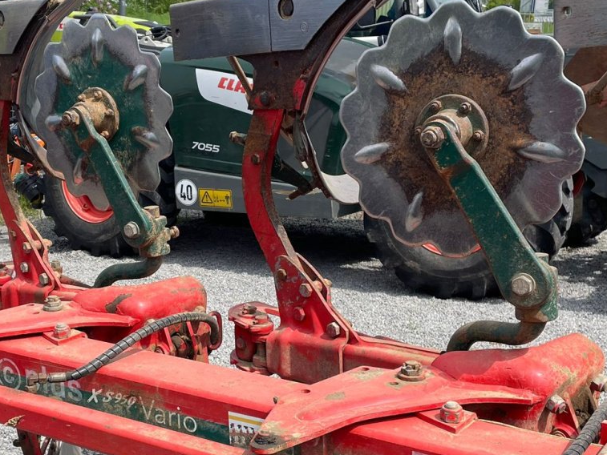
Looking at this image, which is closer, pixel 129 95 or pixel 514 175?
pixel 514 175

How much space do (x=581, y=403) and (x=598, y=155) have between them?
4.73 metres

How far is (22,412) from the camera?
1.91 meters

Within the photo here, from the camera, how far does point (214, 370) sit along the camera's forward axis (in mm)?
2111

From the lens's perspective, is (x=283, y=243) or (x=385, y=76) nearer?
(x=385, y=76)

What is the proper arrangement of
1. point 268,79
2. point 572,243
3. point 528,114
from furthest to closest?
point 572,243 → point 268,79 → point 528,114

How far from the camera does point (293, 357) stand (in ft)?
7.91

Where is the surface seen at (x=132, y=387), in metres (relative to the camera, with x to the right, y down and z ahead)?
(-0.38, 0.36, 2.04)

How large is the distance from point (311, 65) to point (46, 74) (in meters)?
0.93

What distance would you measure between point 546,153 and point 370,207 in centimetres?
39

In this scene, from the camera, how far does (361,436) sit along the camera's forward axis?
1730 millimetres

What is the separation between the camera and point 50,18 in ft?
9.57

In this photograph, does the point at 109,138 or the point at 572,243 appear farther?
the point at 572,243

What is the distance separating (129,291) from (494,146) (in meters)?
1.15

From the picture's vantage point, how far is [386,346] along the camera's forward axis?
7.65 ft

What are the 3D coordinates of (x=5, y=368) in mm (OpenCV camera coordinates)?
(-738, 348, 2217)

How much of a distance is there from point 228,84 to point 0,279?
377cm

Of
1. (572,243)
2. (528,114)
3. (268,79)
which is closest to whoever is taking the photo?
(528,114)

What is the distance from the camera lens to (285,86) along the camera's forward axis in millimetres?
2308

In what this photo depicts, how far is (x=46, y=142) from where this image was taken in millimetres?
2797

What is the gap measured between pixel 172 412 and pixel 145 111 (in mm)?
987

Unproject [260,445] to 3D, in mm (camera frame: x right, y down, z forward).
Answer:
(-75, 379, 1588)

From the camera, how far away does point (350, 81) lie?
6.09 m
